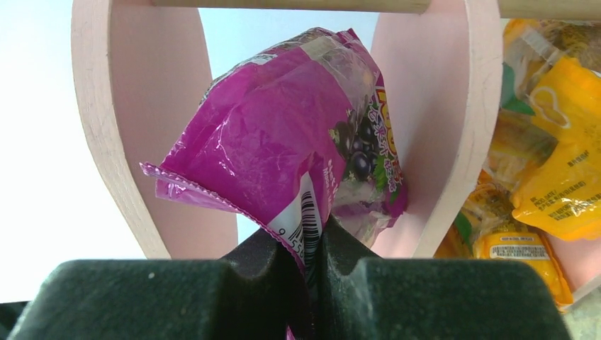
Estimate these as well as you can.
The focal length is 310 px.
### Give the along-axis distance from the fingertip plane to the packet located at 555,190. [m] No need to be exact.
Roughly 0.04 m.

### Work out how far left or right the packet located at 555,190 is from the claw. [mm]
For the packet located at 555,190: 169 mm right.

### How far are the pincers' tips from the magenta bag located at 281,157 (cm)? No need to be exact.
That's about 6 cm.

